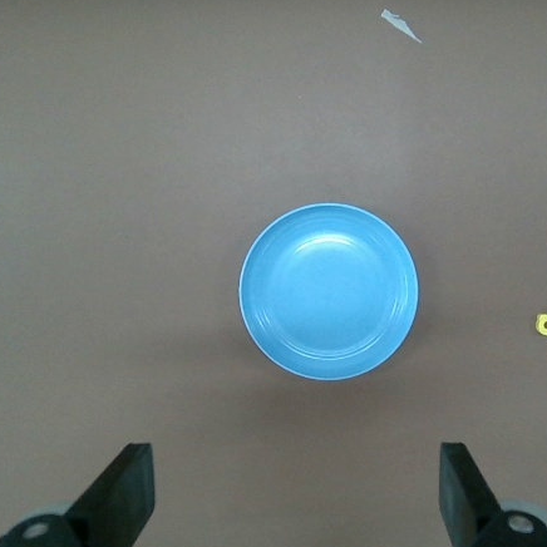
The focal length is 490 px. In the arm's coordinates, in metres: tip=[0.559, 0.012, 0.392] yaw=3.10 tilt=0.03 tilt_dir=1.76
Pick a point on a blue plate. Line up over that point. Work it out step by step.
Blue plate: pixel (329, 274)
Going straight down, the gripper lands at: (317, 283)
Offset right in the picture ≈ 0.014 m
Offset up in the picture ≈ 0.012 m
Picture right, in the arm's axes = (cos(yaw), sin(yaw)) = (cos(3.10), sin(3.10)) = (-0.999, 0.042)
Picture up, in the arm's axes = (-sin(yaw), cos(yaw)) = (-0.042, -0.999)
Move = offset right × picture right + offset up × picture up = 0.014 × (-0.999, 0.042) + 0.012 × (-0.042, -0.999) = (-0.014, -0.011) m
New position = tip + move = (0.559, 0.012) + (-0.014, -0.011) = (0.545, 0.001) m
Distance to move = √((-0.014)² + (-0.011)²) = 0.018 m
Lined up before the move (within 0.02 m)? 0.018 < 0.02, so yes
